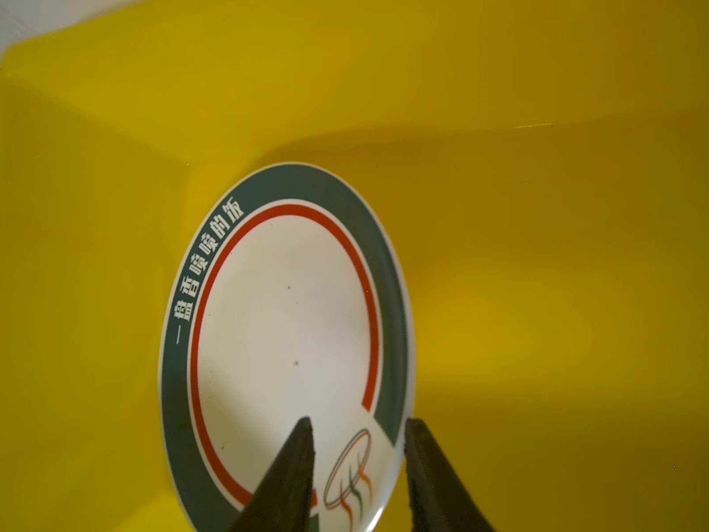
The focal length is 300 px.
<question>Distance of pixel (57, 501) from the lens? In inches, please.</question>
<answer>Around 5.8 in.</answer>
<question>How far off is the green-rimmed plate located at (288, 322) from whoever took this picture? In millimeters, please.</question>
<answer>Around 154 mm.</answer>
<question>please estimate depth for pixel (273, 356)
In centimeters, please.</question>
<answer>Its depth is about 15.9 cm.</answer>
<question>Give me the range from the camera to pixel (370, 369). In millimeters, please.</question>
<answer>It's 115 mm away.</answer>
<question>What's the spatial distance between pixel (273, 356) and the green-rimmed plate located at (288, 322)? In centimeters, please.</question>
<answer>2.0 cm</answer>
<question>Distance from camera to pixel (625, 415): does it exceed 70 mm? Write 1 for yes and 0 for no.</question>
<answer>1</answer>
